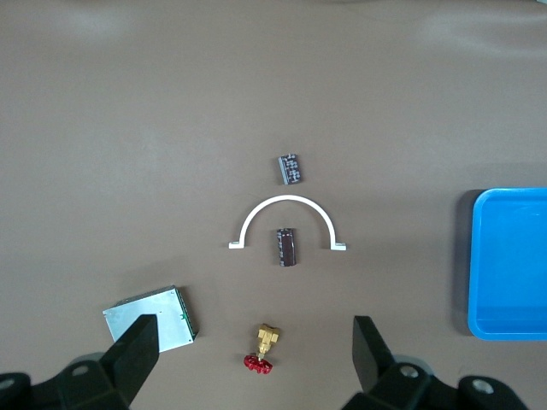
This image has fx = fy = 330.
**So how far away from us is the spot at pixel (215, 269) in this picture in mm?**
587 mm

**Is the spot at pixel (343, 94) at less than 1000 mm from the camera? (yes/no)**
Yes

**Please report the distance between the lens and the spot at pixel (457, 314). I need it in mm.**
593 mm

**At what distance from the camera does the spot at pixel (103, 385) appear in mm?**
94 mm

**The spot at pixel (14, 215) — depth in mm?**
576 mm

